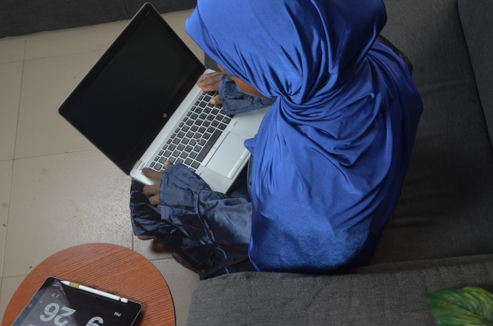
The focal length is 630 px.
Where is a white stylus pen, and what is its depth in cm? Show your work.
Location: (94, 291)
Opposite edges: (61, 281), (127, 301)
Size in the image = sqrt((127 - 61)**2 + (301 - 281)**2) = 69 px
Actual size ~ 15.9 cm
Depth = focal length * actual size / size in the image = 630 * 15.9 / 69 = 145.2 cm
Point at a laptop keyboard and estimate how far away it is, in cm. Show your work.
Location: (194, 135)
Opposite edges: (161, 170), (220, 105)
Size in the image = sqrt((220 - 161)**2 + (170 - 105)**2) = 88 px
Actual size ~ 22.2 cm
Depth = focal length * actual size / size in the image = 630 * 22.2 / 88 = 158.9 cm
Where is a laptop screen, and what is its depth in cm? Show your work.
Location: (132, 89)
Opposite edges: (95, 145), (171, 30)
Size in the image = sqrt((171 - 95)**2 + (145 - 30)**2) = 138 px
Actual size ~ 32.9 cm
Depth = focal length * actual size / size in the image = 630 * 32.9 / 138 = 150.2 cm
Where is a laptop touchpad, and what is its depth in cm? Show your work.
Location: (228, 155)
Opposite edges: (217, 172), (239, 136)
Size in the image = sqrt((239 - 217)**2 + (172 - 136)**2) = 42 px
Actual size ~ 10.6 cm
Depth = focal length * actual size / size in the image = 630 * 10.6 / 42 = 159.0 cm
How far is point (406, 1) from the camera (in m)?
1.883
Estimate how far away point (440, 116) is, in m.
1.727
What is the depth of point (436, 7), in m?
1.877
